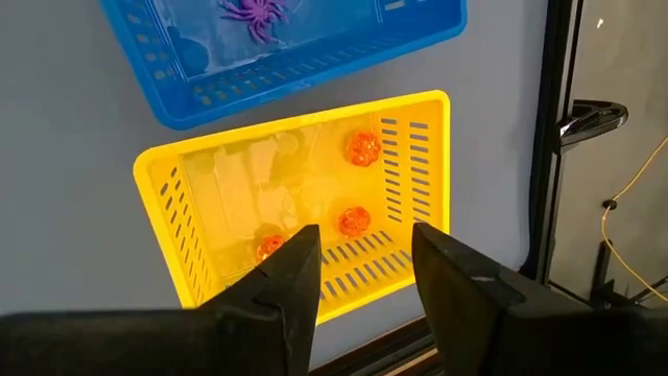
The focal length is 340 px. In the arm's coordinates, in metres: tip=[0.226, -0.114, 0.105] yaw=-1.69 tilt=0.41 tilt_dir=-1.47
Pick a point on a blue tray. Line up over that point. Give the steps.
Blue tray: at (209, 99)
Where the gripper would land: (277, 171)
Error right in the image ≈ -0.038 m
Error up in the image ≈ 0.044 m
Image right, in the arm's axes = (cos(yaw), sin(yaw)) = (cos(-1.69), sin(-1.69)) = (-0.119, -0.993)
Image up, in the arm's axes = (-sin(yaw), cos(yaw)) = (0.993, -0.119)
Move = error right * image right + error up * image up = -0.038 * (-0.119, -0.993) + 0.044 * (0.993, -0.119) = (0.048, 0.032) m
Target = tip + move = (0.226, -0.114) + (0.048, 0.032) = (0.274, -0.082) m
Distance to move = sqrt(0.048^2 + 0.032^2) = 0.058 m
Lined up to begin with (within 0.02 m)? 0.058 >= 0.02, so no
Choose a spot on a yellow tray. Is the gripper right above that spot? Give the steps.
Yellow tray: at (198, 251)
Where the gripper would land: (277, 171)
Error right in the image ≈ -0.050 m
Error up in the image ≈ -0.036 m
Image right, in the arm's axes = (cos(yaw), sin(yaw)) = (cos(-1.69), sin(-1.69)) = (-0.119, -0.993)
Image up, in the arm's axes = (-sin(yaw), cos(yaw)) = (0.993, -0.119)
Move = error right * image right + error up * image up = -0.050 * (-0.119, -0.993) + (-0.036) * (0.993, -0.119) = (-0.030, 0.054) m
Target = tip + move = (0.226, -0.114) + (-0.030, 0.054) = (0.196, -0.060) m
Distance to move = sqrt((-0.030)^2 + 0.054^2) = 0.062 m
Lined up (within 0.02 m)? 0.062 >= 0.02, so no
